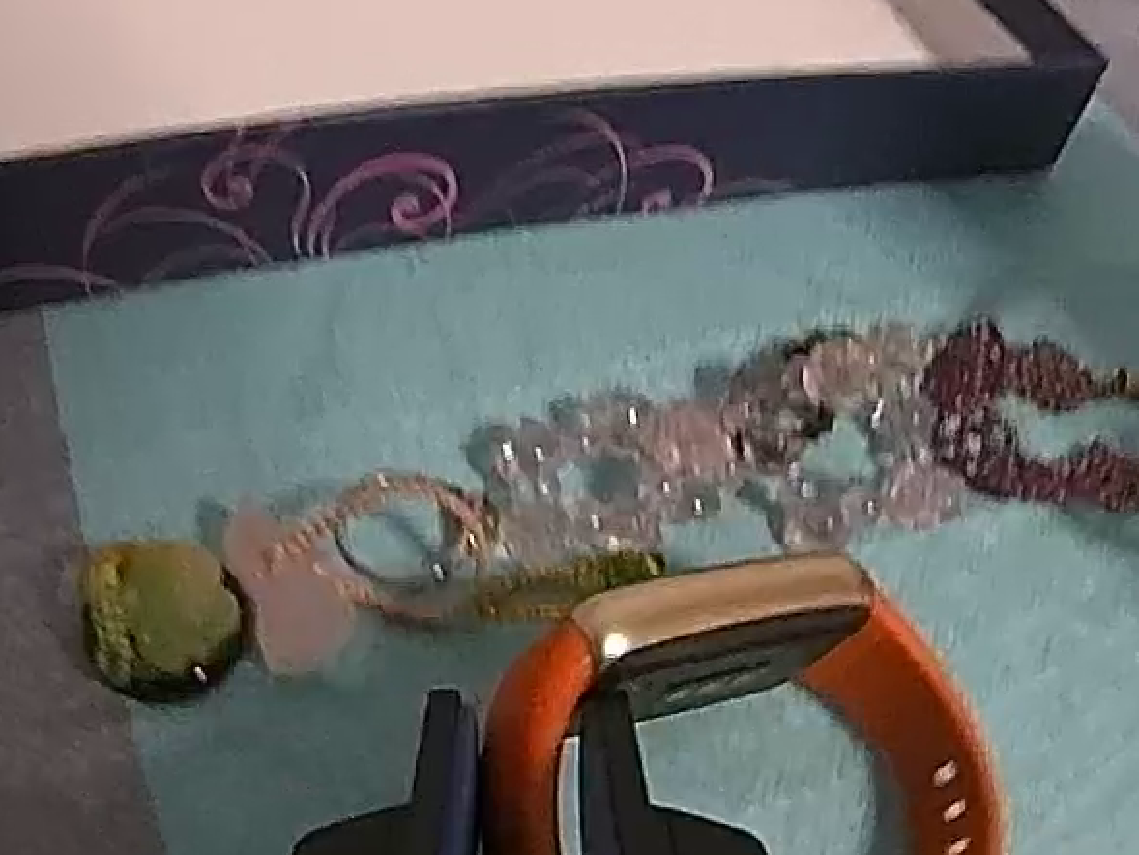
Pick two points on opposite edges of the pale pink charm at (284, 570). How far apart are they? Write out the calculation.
Actual size ≈ 2.2 cm
Edges: (262, 511), (320, 667)
Size in pixels = √((320 - 262)² + (667 - 511)²) = 166 px
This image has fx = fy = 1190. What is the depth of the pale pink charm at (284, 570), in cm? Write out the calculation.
Distance = focal length × actual size / size in pixels = 1190 × 2.2 / 166 = 15.8 cm
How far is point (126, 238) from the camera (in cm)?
17.4
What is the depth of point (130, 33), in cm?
22.5
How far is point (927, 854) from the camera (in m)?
0.141
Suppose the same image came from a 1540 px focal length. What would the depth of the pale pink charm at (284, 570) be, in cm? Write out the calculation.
Distance = focal length × actual size / size in pixels = 1540 × 2.2 / 166 = 20.4 cm
